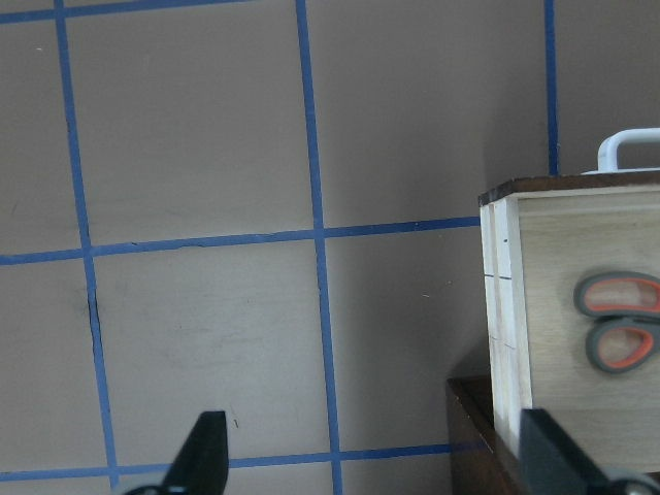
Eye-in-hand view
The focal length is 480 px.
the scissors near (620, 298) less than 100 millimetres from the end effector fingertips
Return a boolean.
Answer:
False
